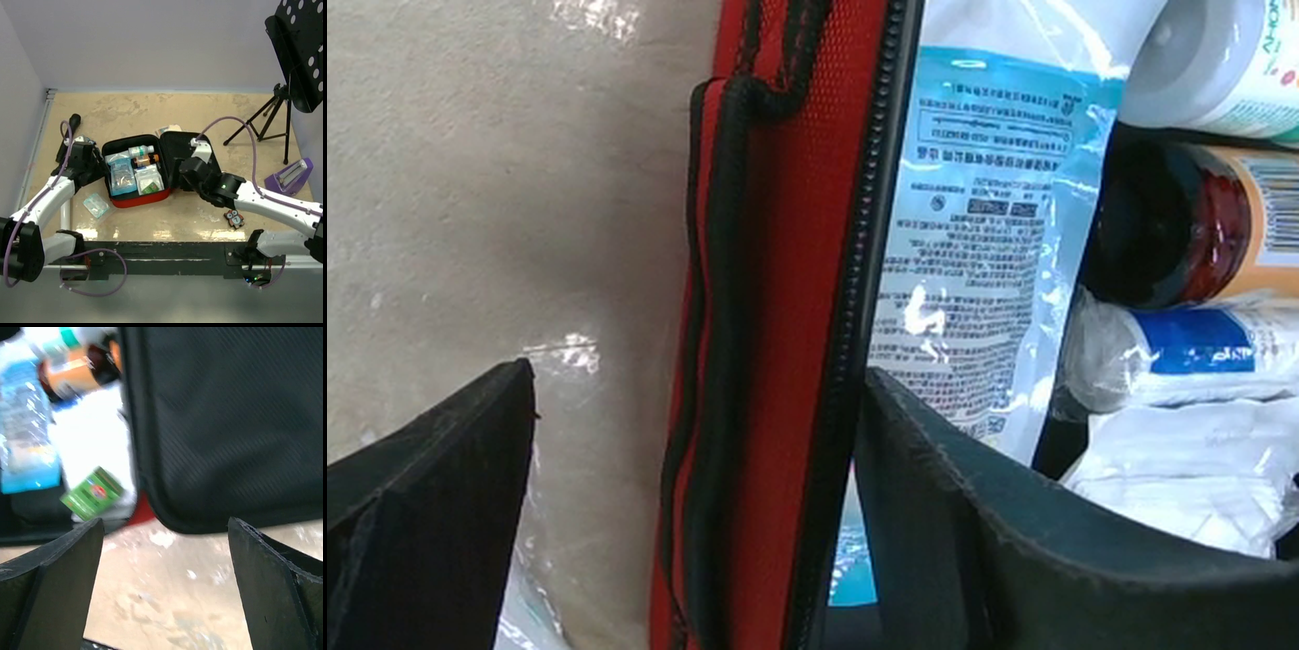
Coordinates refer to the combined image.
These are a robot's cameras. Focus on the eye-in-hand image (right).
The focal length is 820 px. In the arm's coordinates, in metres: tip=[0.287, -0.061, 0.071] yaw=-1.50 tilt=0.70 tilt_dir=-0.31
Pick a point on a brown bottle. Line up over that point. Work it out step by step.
Brown bottle: pixel (1241, 229)
Spot straight below the gripper: (628, 299)
Gap right in the image ≈ 0.139 m
Gap up in the image ≈ 0.020 m
Image right, in the arm's axes = (cos(yaw), sin(yaw)) = (cos(-1.50), sin(-1.50)) = (0.071, -0.997)
Image up, in the arm's axes = (-sin(yaw), cos(yaw)) = (0.997, 0.071)
Move = gap right · image right + gap up · image up = 0.139 · (0.071, -0.997) + 0.020 · (0.997, 0.071) = (0.030, -0.137) m
Target = tip + move = (0.287, -0.061) + (0.030, -0.137) = (0.317, -0.198) m
Length of the move = √(0.030² + (-0.137)²) = 0.140 m
Lined up before moving (within 0.02 m)? 0.140 ≥ 0.02, so no
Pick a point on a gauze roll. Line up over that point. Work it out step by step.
Gauze roll: pixel (1212, 350)
Spot straight below the gripper: (628, 299)
Gap right in the image ≈ 0.150 m
Gap up in the image ≈ -0.017 m
Image right, in the arm's axes = (cos(yaw), sin(yaw)) = (cos(-1.50), sin(-1.50)) = (0.071, -0.997)
Image up, in the arm's axes = (-sin(yaw), cos(yaw)) = (0.997, 0.071)
Move = gap right · image right + gap up · image up = 0.150 · (0.071, -0.997) + (-0.017) · (0.997, 0.071) = (-0.006, -0.151) m
Target = tip + move = (0.287, -0.061) + (-0.006, -0.151) = (0.281, -0.212) m
Length of the move = √((-0.006)² + (-0.151)²) = 0.151 m
Lined up before moving (within 0.02 m)? 0.151 ≥ 0.02, so no
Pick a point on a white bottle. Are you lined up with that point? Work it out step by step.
White bottle: pixel (1264, 40)
Spot straight below the gripper: (628, 299)
Gap right in the image ≈ 0.135 m
Gap up in the image ≈ 0.064 m
Image right, in the arm's axes = (cos(yaw), sin(yaw)) = (cos(-1.50), sin(-1.50)) = (0.071, -0.997)
Image up, in the arm's axes = (-sin(yaw), cos(yaw)) = (0.997, 0.071)
Move = gap right · image right + gap up · image up = 0.135 · (0.071, -0.997) + 0.064 · (0.997, 0.071) = (0.073, -0.130) m
Target = tip + move = (0.287, -0.061) + (0.073, -0.130) = (0.360, -0.191) m
Length of the move = √(0.073² + (-0.130)²) = 0.149 m
Lined up (within 0.02 m)? 0.149 ≥ 0.02, so no
